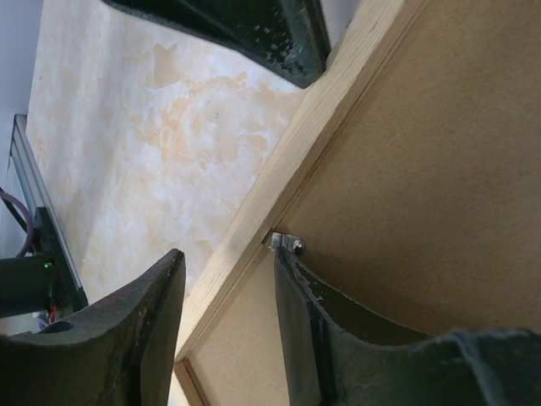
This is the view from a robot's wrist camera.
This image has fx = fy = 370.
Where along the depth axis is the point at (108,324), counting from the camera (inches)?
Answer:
approx. 3 inches
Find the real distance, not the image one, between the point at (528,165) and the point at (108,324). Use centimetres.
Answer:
approx. 11 centimetres
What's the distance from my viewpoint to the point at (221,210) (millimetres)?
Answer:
approx. 198 millimetres
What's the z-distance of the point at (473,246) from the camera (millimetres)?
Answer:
approx. 109 millimetres
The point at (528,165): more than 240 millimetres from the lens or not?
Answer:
no
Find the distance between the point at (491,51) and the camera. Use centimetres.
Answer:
approx. 10 centimetres
